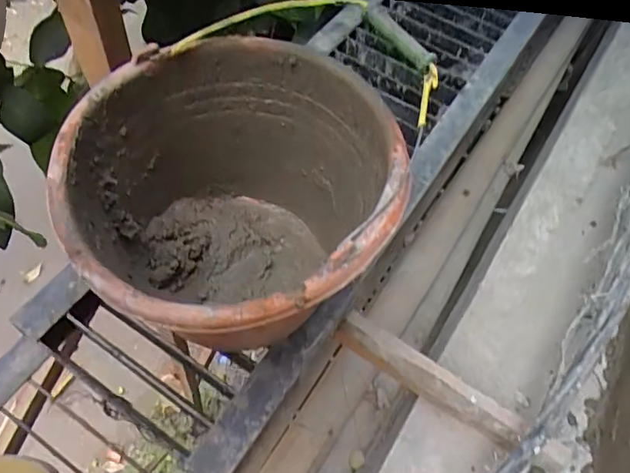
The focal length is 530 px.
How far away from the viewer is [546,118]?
1.241 meters

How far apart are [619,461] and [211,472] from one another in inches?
17.28

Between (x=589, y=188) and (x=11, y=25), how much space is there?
98.0 centimetres

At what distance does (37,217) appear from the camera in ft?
3.016

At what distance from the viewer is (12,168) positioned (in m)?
0.892

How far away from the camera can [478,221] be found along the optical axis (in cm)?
104.8

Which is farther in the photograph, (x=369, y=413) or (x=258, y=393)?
(x=369, y=413)

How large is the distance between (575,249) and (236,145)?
1.720 feet

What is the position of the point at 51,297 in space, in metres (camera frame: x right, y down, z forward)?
(-0.267, 0.062, 0.526)

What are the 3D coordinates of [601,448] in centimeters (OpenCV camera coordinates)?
(32.5, 24.1, 62.0)

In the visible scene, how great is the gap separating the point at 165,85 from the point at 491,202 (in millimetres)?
778

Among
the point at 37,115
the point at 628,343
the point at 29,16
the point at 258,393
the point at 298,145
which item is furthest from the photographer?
the point at 37,115

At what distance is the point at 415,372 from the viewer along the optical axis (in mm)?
633

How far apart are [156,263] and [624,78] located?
91.2cm

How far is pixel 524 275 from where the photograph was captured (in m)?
0.760

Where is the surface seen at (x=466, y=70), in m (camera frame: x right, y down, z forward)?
(0.226, -0.249, 0.809)

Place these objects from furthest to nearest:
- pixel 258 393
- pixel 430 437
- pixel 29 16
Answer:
pixel 29 16
pixel 430 437
pixel 258 393

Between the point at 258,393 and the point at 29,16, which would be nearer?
the point at 258,393

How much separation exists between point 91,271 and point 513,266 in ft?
1.947

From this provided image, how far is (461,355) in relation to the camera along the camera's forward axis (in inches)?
26.95

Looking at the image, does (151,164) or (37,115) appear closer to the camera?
(151,164)

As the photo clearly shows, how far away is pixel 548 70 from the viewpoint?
48.12 inches

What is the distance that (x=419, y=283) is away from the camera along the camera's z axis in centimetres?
94.3
